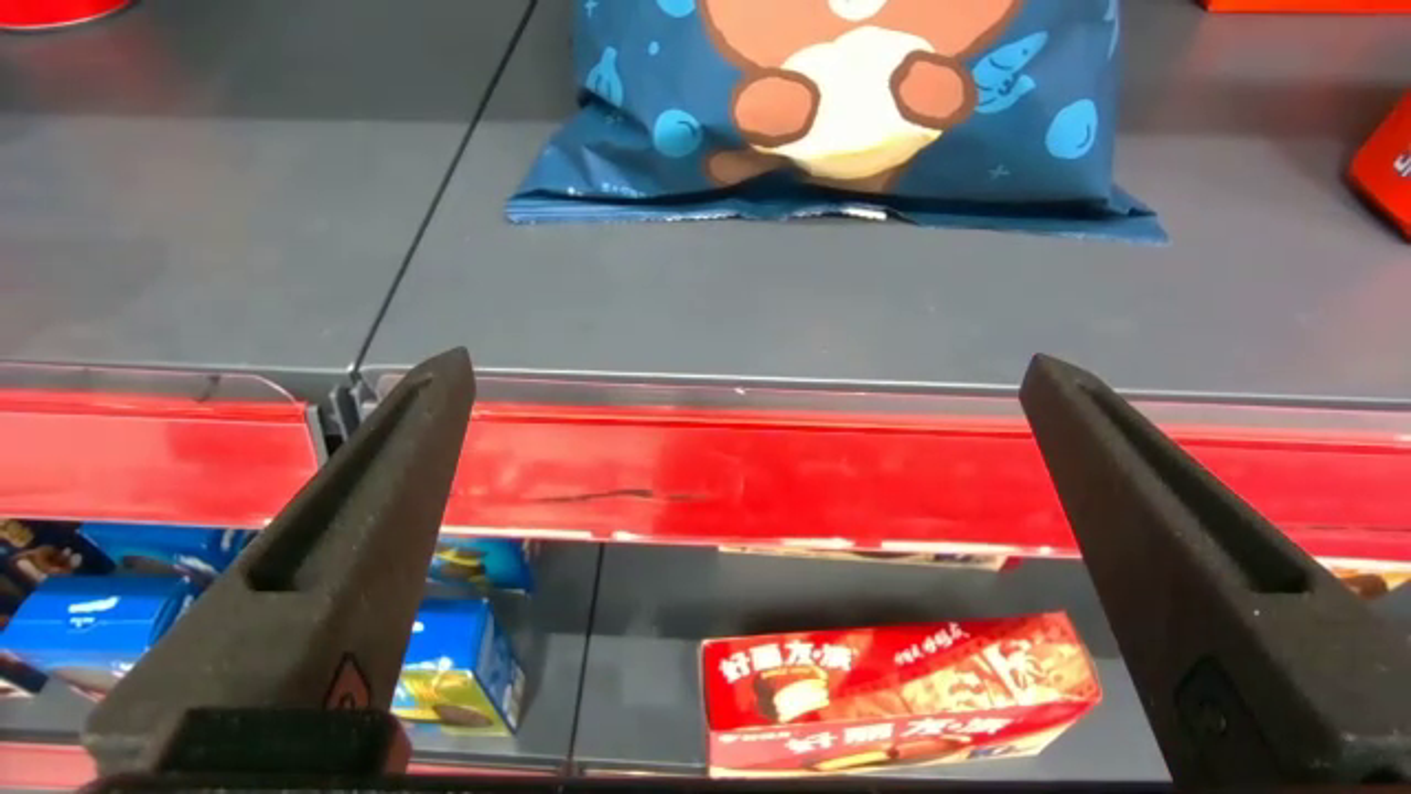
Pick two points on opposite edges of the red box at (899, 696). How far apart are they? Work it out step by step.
Actual size ~ 24.6 cm
Opposite edges: (707, 711), (1096, 681)
Apparent size = sqrt((1096 - 707)**2 + (711 - 681)**2) = 390 px
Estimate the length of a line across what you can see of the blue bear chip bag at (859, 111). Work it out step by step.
Actual size ~ 16.8 cm
Opposite edges: (583, 104), (1114, 119)
Apparent size = sqrt((1114 - 583)**2 + (119 - 104)**2) = 531 px
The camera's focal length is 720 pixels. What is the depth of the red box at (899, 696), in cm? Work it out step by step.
Distance = focal length * actual size / apparent size = 720 * 24.6 / 390 = 45.4 cm
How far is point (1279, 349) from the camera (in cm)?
20.6
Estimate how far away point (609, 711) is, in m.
0.535
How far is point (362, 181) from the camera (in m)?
0.264
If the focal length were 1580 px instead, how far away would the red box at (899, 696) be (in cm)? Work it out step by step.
Distance = focal length * actual size / apparent size = 1580 * 24.6 / 390 = 99.7 cm
